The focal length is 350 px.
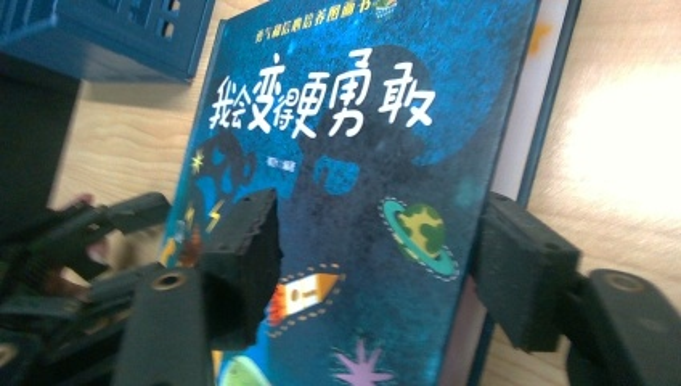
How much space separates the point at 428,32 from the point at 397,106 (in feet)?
0.087

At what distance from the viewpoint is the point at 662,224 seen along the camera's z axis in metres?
0.096

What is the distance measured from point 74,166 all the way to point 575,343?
0.506 metres

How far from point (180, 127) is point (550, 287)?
0.892 feet

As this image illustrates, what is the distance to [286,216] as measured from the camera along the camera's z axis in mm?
166

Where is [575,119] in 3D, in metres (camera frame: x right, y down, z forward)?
(0.076, -0.024, 0.112)

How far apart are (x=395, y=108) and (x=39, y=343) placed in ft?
0.668

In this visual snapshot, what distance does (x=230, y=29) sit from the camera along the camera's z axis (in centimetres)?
23.7

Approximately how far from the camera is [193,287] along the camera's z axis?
2.55 inches

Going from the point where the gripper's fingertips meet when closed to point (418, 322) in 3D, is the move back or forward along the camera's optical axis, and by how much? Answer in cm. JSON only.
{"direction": "back", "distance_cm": 2.0}

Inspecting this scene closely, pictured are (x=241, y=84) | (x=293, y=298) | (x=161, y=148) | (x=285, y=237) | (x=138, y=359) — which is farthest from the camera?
(x=161, y=148)

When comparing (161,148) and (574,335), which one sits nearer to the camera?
(574,335)

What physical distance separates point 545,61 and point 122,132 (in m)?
0.362

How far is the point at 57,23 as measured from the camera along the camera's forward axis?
0.204 metres

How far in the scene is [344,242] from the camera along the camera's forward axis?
0.128m

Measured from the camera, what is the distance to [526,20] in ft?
0.302

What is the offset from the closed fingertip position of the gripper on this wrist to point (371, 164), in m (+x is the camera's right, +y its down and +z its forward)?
(0.003, -0.017, 0.016)

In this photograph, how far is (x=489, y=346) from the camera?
0.343 ft

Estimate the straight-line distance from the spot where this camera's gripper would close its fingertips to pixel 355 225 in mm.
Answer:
15

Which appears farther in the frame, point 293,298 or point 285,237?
point 285,237

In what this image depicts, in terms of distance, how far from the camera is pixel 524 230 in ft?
0.239

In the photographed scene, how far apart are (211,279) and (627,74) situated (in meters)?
0.131

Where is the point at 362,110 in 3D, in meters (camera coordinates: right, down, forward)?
(0.009, -0.034, 0.143)

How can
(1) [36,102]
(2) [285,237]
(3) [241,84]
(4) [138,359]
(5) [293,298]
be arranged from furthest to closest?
(1) [36,102] > (3) [241,84] > (2) [285,237] > (5) [293,298] > (4) [138,359]

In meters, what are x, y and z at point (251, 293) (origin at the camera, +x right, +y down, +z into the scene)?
(-0.019, 0.022, 0.075)

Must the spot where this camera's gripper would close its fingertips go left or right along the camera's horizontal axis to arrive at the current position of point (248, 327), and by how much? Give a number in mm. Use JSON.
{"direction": "left", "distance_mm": 28}

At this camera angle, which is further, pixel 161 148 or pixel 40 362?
pixel 161 148
